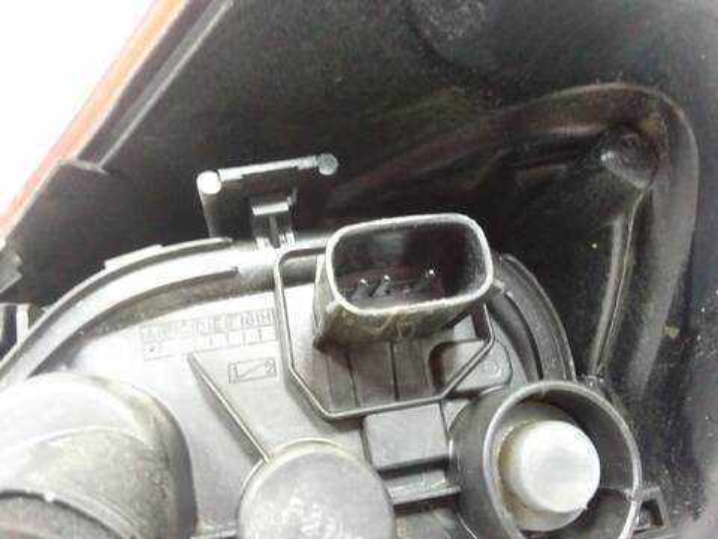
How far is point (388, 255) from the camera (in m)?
0.095
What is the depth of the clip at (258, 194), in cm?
10.5
